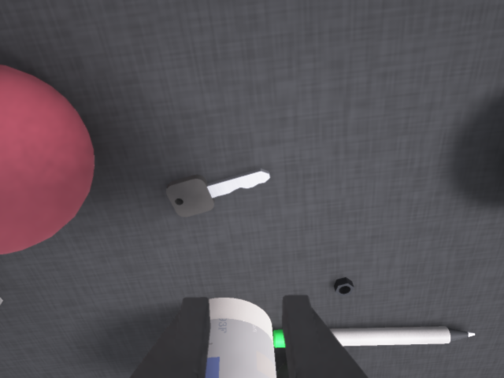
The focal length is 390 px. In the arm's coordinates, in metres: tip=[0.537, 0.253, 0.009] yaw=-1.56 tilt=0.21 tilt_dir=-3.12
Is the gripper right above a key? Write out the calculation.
Key: pixel (205, 192)
Where the gripper would land: (243, 192)
Gap right in the picture ≈ -0.018 m
Gap up in the picture ≈ 0.003 m
Picture right, in the arm's axes = (cos(yaw), sin(yaw)) = (cos(-1.56), sin(-1.56)) = (0.011, -1.000)
Picture up, in the arm's axes = (-sin(yaw), cos(yaw)) = (1.000, 0.011)
Move = gap right × picture right + gap up × picture up = -0.018 × (0.011, -1.000) + 0.003 × (1.000, 0.011) = (0.003, 0.018) m
Goal = tip + move = (0.537, 0.253) + (0.003, 0.018) = (0.540, 0.271) m
Length of the move = √(0.003² + 0.018²) = 0.018 m
Lined up (within 0.02 m)? 0.018 < 0.02, so yes
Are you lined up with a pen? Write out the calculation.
Pen: pixel (389, 335)
Where the gripper would land: (243, 192)
Gap right in the picture ≈ 0.090 m
Gap up in the picture ≈ -0.106 m
Picture right, in the arm's axes = (cos(yaw), sin(yaw)) = (cos(-1.56), sin(-1.56)) = (0.011, -1.000)
Picture up, in the arm's axes = (-sin(yaw), cos(yaw)) = (1.000, 0.011)
Move = gap right × picture right + gap up × picture up = 0.090 × (0.011, -1.000) + (-0.106) × (1.000, 0.011) = (-0.105, -0.091) m
Goal = tip + move = (0.537, 0.253) + (-0.105, -0.091) = (0.432, 0.162) m
Length of the move = √((-0.105)² + (-0.091)²) = 0.139 m
Lined up (within 0.02 m)? 0.139 ≥ 0.02, so no
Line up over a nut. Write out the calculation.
Nut: pixel (345, 289)
Where the gripper would land: (243, 192)
Gap right in the picture ≈ 0.058 m
Gap up in the picture ≈ -0.070 m
Picture right, in the arm's axes = (cos(yaw), sin(yaw)) = (cos(-1.56), sin(-1.56)) = (0.011, -1.000)
Picture up, in the arm's axes = (-sin(yaw), cos(yaw)) = (1.000, 0.011)
Move = gap right × picture right + gap up × picture up = 0.058 × (0.011, -1.000) + (-0.070) × (1.000, 0.011) = (-0.069, -0.059) m
Goal = tip + move = (0.537, 0.253) + (-0.069, -0.059) = (0.468, 0.194) m
Length of the move = √((-0.069)² + (-0.059)²) = 0.091 m
Already lined up (within 0.02 m)? 0.091 ≥ 0.02, so no
